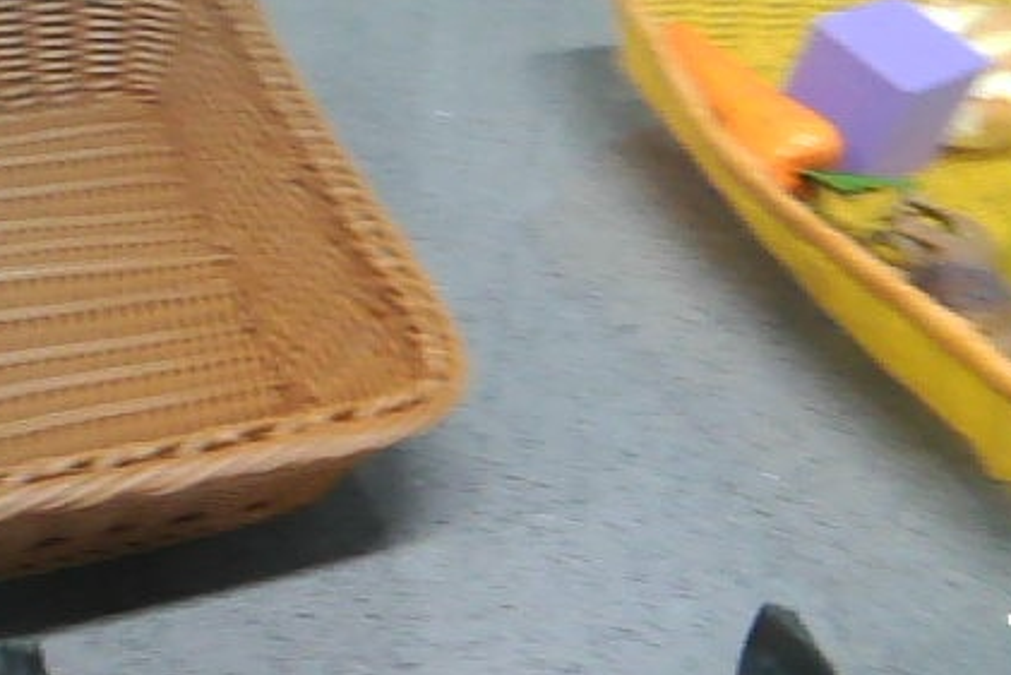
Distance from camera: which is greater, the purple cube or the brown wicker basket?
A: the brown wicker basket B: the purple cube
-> B
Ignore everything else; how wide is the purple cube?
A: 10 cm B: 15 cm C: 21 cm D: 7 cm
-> D
